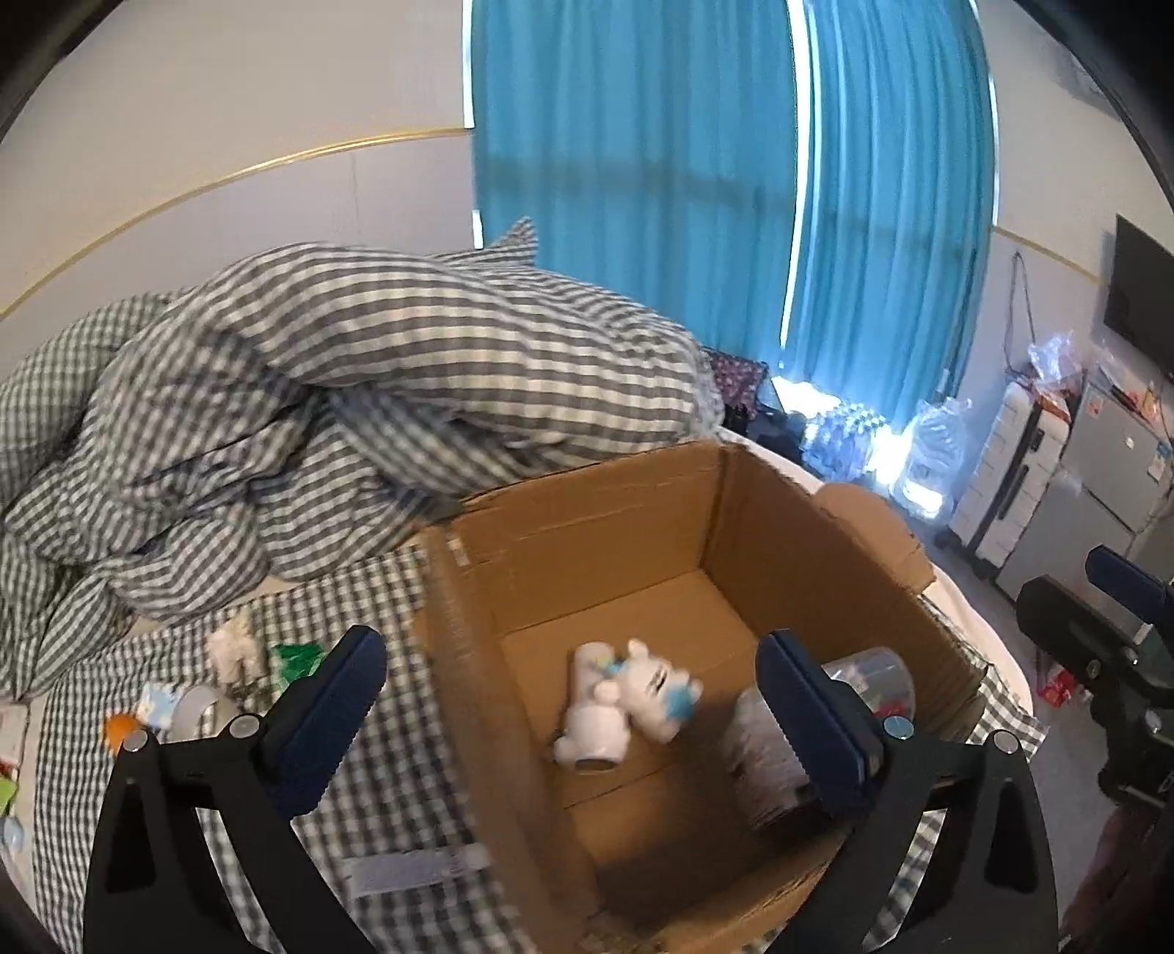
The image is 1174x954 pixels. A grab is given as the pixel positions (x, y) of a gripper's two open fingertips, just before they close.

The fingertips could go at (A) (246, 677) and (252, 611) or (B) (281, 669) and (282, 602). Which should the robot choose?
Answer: A

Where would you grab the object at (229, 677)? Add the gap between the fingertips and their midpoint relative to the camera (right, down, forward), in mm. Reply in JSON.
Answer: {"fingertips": [[208, 674], [265, 635]], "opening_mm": 81, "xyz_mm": [-328, 150, 337]}

